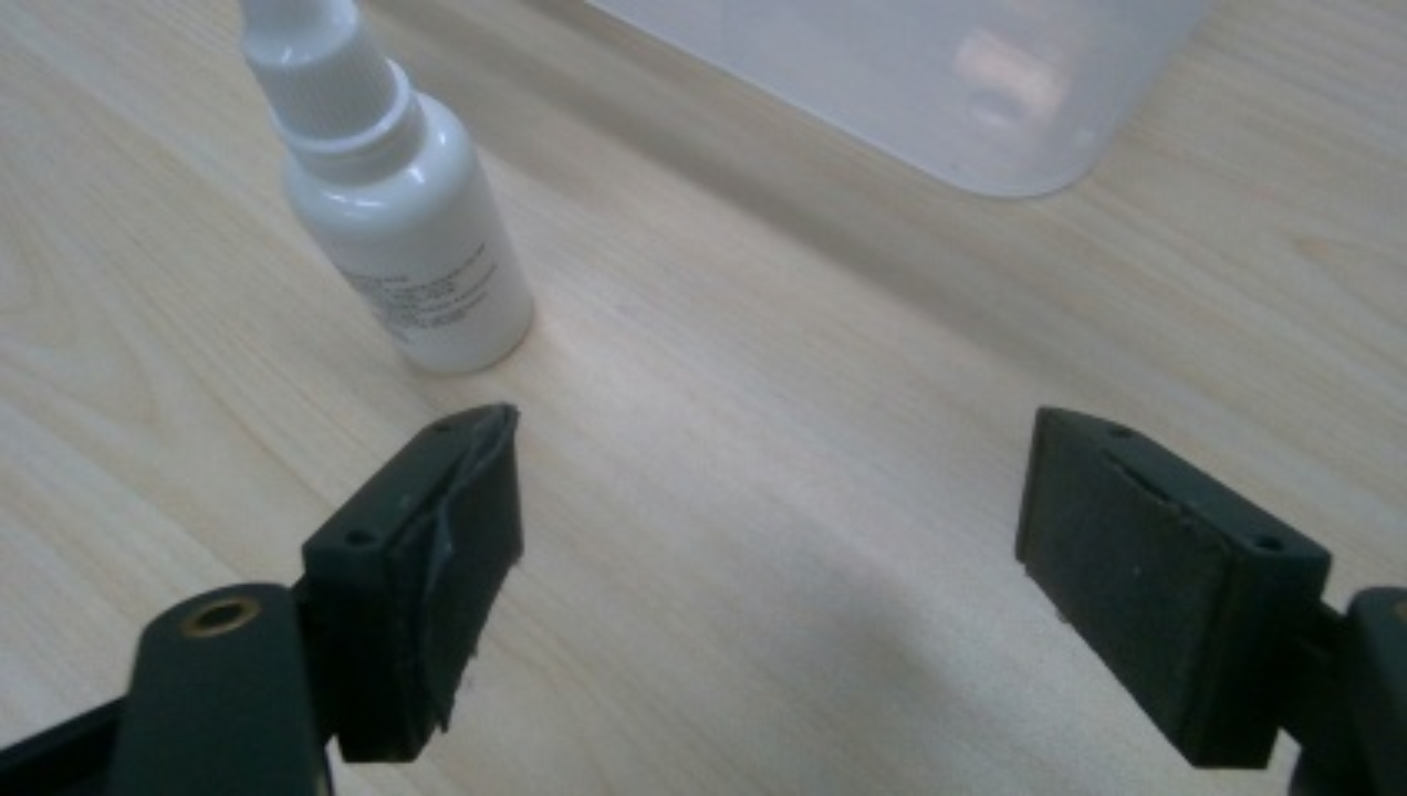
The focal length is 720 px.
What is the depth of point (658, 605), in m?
0.13
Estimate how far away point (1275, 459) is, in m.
0.14
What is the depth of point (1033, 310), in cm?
15.9
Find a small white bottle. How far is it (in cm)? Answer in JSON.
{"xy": [389, 190], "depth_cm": 10.7}
